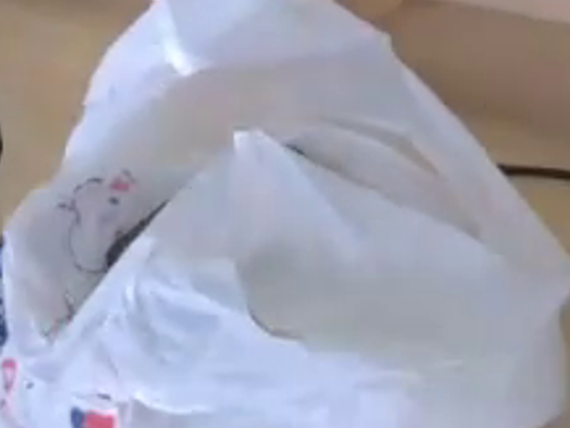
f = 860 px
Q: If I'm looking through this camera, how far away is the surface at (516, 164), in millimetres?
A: 550 millimetres
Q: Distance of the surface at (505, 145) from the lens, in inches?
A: 22.3 inches
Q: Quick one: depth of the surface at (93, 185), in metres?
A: 0.376 metres
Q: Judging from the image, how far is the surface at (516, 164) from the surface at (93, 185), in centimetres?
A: 28.9 centimetres
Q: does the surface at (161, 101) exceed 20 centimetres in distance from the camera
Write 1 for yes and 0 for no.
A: 1
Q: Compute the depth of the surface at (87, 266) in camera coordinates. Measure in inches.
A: 14.2 inches
